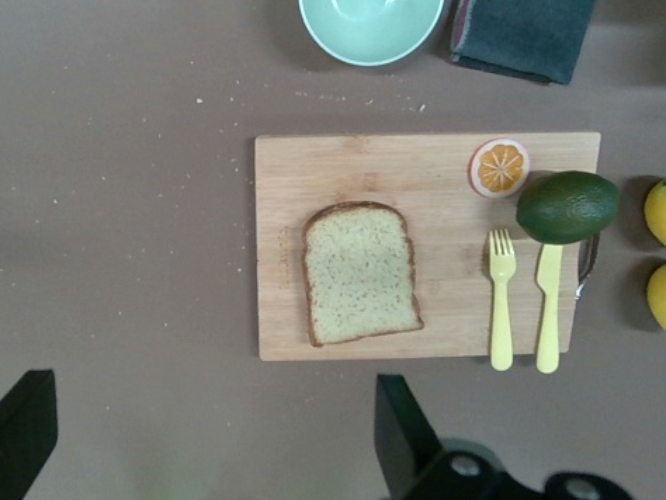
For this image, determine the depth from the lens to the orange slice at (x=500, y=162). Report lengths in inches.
It's 20 inches away.

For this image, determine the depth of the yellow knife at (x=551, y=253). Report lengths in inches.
It's 21 inches away.

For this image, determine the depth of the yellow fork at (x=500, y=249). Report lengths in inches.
It's 21 inches away.

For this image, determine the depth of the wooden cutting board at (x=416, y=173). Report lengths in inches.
It's 21 inches away.

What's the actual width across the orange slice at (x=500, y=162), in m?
Somewhere near 0.06 metres.

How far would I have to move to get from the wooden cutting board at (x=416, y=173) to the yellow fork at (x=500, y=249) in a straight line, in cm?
11 centimetres or so.

